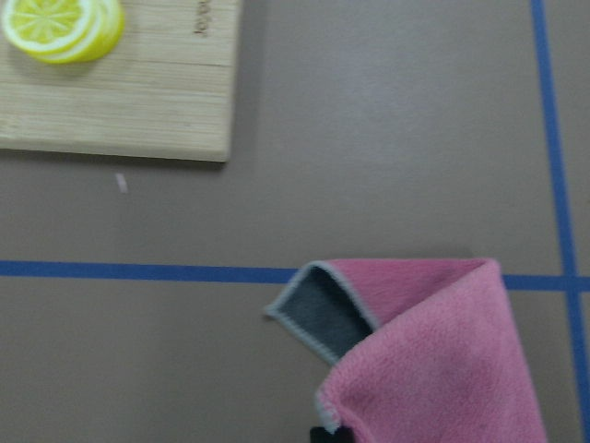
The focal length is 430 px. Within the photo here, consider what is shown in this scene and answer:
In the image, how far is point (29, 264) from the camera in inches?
10.97

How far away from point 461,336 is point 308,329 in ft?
0.30

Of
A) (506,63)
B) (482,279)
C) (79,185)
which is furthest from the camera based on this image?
(506,63)

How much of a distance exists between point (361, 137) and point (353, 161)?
18 millimetres

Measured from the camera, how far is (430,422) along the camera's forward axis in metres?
0.22

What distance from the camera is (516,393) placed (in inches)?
9.22

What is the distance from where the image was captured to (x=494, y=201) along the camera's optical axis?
28.8 centimetres

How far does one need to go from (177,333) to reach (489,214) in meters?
0.22

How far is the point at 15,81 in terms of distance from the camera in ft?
0.95

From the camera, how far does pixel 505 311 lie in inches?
9.48

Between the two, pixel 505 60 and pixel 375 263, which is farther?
pixel 505 60

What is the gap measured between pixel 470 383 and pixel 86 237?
0.818 feet

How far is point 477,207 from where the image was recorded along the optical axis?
287 mm

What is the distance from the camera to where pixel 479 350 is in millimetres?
227

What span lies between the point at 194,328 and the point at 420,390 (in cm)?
14.0

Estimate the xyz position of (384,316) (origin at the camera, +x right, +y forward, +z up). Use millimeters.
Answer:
(55, 266, -60)

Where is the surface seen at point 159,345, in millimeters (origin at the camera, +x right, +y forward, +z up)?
(-86, 268, -79)

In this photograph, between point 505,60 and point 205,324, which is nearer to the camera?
point 205,324

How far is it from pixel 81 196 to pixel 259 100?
5.45 inches

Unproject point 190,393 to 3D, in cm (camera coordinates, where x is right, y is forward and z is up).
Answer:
(-6.5, 26.2, -10.7)

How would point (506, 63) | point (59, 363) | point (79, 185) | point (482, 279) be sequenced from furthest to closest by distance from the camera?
point (506, 63)
point (79, 185)
point (59, 363)
point (482, 279)

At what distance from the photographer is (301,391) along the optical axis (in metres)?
0.26
